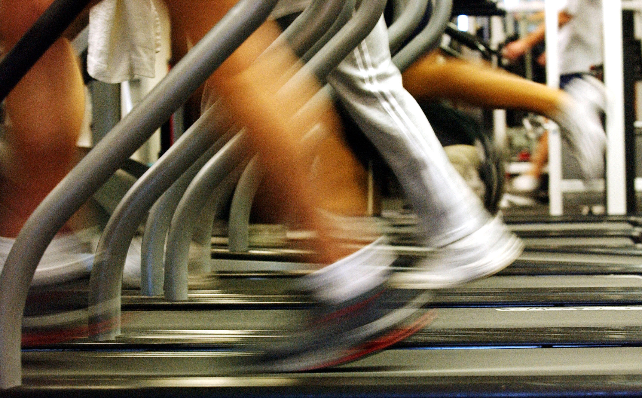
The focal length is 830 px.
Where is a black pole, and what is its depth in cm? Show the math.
Location: (630, 104)
Edge pixels: (628, 10), (630, 212)
Size in the image = sqrt((630 - 628)**2 + (212 - 10)**2) = 202 px
True size ~ 89.8 cm
Depth = focal length * true size / size in the image = 830 * 89.8 / 202 = 369.0 cm
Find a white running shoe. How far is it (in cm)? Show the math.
Location: (466, 259)
Edge pixels: (398, 284), (519, 238)
Size in the image = sqrt((519 - 398)**2 + (284 - 238)**2) = 129 px
True size ~ 28.6 cm
Depth = focal length * true size / size in the image = 830 * 28.6 / 129 = 184.0 cm
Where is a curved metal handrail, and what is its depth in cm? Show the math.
Location: (193, 213)
Edge pixels: (165, 298), (242, 131)
Size in the image = sqrt((242 - 165)**2 + (298 - 131)**2) = 184 px
True size ~ 40.2 cm
Depth = focal length * true size / size in the image = 830 * 40.2 / 184 = 181.3 cm
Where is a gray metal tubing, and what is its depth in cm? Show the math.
Location: (135, 216)
Edge pixels: (90, 337), (214, 106)
Size in the image = sqrt((214 - 90)**2 + (337 - 106)**2) = 262 px
True size ~ 49.3 cm
Depth = focal length * true size / size in the image = 830 * 49.3 / 262 = 156.2 cm
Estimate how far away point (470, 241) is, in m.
1.83
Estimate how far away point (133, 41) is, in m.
1.82
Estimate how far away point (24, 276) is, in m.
1.34
